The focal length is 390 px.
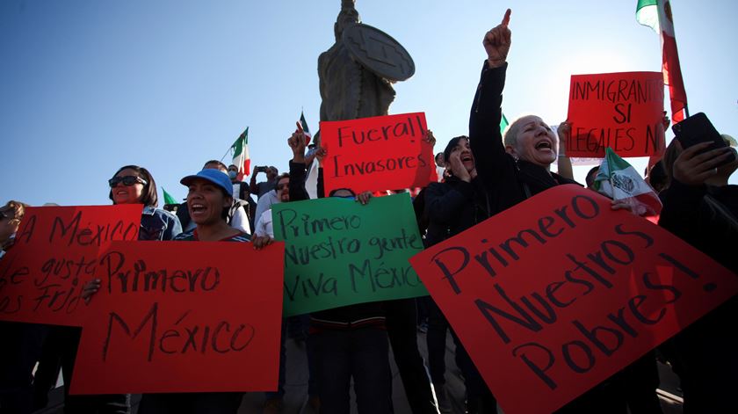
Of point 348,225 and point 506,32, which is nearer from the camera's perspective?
point 506,32

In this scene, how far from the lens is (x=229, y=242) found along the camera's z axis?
2035 mm

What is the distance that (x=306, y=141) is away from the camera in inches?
116

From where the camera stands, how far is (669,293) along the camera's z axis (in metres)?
1.39

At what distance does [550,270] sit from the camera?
1.56 meters

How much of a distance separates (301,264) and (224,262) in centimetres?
51

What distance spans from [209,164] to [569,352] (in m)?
3.79

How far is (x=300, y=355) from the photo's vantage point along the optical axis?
4.50 m

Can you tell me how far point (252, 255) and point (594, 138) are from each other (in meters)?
2.95

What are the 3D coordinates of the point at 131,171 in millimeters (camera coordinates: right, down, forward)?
(-1715, -254, 2834)

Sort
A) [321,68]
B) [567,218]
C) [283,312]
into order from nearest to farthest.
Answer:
[567,218], [283,312], [321,68]

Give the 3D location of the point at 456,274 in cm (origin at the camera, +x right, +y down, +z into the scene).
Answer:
(36, 28, 162)

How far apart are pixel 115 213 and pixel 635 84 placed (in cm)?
423

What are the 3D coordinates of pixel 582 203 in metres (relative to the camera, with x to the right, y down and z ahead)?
(0.91, -0.02, 1.68)

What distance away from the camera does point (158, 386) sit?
66.2 inches

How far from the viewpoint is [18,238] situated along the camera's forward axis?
2.47 metres

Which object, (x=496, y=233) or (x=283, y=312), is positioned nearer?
(x=496, y=233)

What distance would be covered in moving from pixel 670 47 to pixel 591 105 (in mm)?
704

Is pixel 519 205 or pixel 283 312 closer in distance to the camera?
pixel 519 205

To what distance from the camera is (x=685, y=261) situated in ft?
4.64

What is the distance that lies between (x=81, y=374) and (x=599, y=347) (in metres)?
2.08

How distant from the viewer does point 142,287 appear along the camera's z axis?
1.89 metres

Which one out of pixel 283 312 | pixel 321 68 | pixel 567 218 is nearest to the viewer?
pixel 567 218
